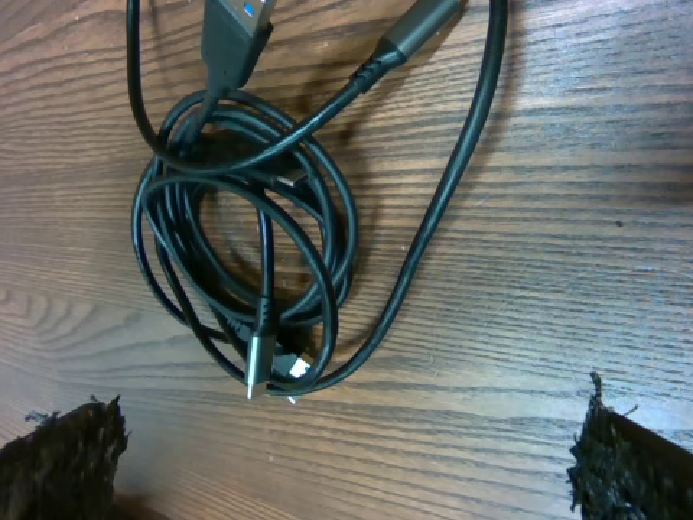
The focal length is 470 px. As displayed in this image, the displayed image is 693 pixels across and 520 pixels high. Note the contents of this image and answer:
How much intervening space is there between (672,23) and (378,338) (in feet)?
0.432

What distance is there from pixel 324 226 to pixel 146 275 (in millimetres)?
114

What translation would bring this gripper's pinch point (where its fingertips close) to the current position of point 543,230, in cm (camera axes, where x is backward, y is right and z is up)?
(-5.0, 6.0, 4.4)

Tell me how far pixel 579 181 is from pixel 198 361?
0.221m

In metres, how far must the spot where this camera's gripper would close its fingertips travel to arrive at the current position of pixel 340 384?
0.123

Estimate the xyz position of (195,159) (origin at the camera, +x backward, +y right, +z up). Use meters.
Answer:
(-0.186, -0.060, 0.040)

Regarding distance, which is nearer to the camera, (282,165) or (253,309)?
(282,165)

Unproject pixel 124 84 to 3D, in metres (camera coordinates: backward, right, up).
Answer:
(-0.225, -0.106, 0.084)

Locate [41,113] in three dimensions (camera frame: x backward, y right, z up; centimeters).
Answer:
(-27.2, -17.7, 8.5)

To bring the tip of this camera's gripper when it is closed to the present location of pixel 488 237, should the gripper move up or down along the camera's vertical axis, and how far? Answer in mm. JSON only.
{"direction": "up", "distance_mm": 42}

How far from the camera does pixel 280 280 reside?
0.695 feet

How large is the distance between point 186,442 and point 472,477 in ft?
0.654

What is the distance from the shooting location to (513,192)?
0.479 feet

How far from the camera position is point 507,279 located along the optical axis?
0.514ft

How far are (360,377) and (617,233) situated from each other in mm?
120

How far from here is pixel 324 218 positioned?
0.551ft

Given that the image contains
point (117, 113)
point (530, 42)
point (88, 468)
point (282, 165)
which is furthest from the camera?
point (117, 113)

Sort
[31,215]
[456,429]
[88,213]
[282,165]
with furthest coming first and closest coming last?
1. [31,215]
2. [88,213]
3. [456,429]
4. [282,165]

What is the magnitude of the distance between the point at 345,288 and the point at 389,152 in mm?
56

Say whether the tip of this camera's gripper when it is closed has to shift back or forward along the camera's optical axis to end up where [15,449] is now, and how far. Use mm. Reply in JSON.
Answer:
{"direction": "back", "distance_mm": 25}

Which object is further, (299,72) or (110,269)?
(110,269)

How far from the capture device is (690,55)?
0.368 feet

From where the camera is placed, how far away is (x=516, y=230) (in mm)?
149

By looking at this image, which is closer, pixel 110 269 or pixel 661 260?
pixel 661 260

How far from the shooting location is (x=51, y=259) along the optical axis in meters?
0.325

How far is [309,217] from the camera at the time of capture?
0.190 metres

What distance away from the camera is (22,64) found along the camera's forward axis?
0.867 feet
